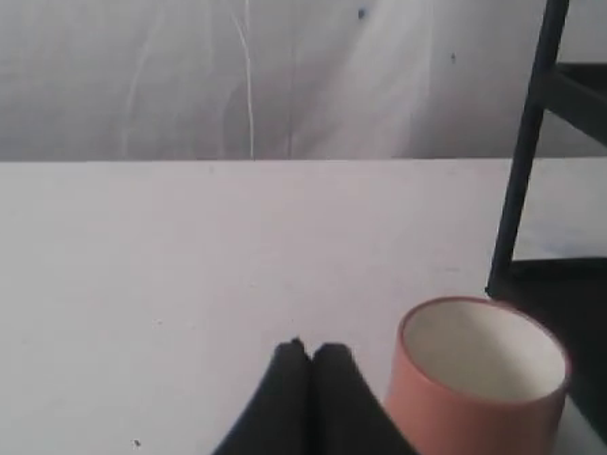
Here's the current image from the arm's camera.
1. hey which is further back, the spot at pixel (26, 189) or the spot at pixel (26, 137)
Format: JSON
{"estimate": "spot at pixel (26, 137)"}
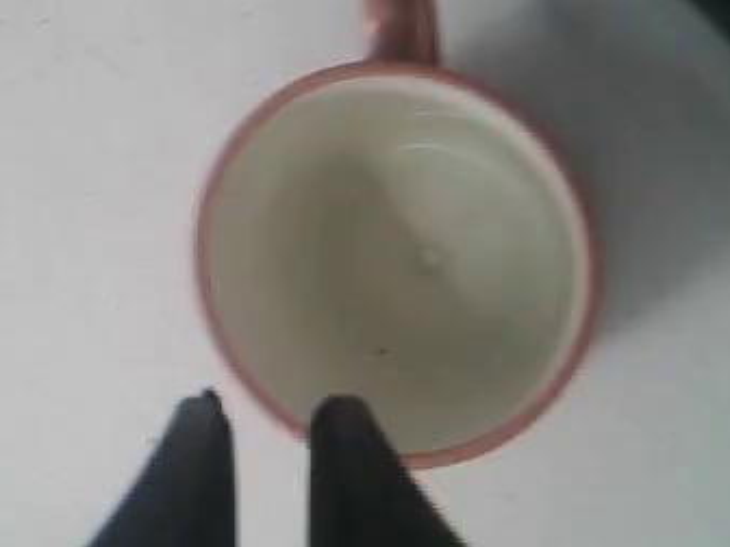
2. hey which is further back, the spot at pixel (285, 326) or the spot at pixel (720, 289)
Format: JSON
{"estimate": "spot at pixel (720, 289)"}
